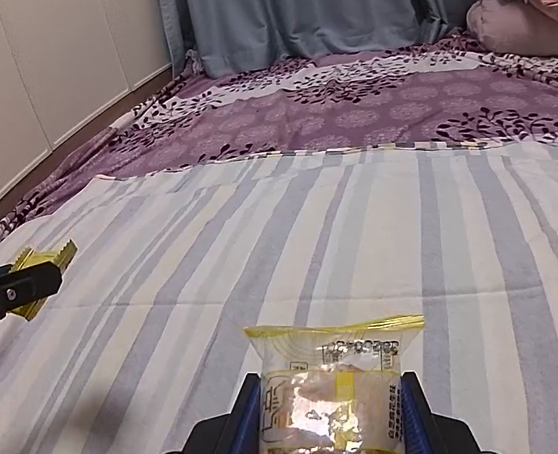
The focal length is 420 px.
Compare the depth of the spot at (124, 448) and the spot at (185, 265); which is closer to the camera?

spot at (124, 448)

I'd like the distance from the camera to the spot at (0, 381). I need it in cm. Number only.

34.7

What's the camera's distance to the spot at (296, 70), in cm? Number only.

136.3

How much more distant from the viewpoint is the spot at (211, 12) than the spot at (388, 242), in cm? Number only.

109.1

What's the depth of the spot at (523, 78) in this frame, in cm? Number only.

91.8

